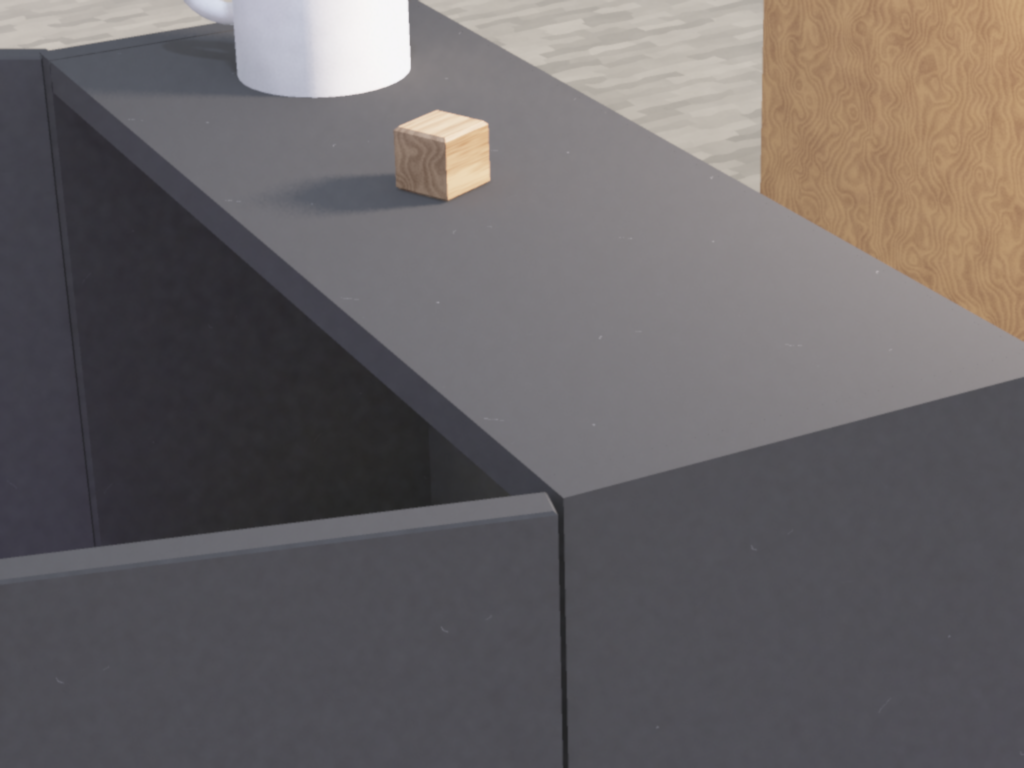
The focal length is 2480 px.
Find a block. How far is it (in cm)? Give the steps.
Pixel: (441, 155)
Endpoints: (395, 157), (488, 154)
Span in pixels = √((488 - 395)² + (157 - 154)²) = 93 px
Physical span ≈ 3.6 cm
Depth = focal length × physical span / span in pixels = 2480 × 3.6 / 93 = 96.0 cm
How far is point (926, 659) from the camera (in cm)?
81.3
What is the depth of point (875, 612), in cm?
79.4
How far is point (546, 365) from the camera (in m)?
0.804
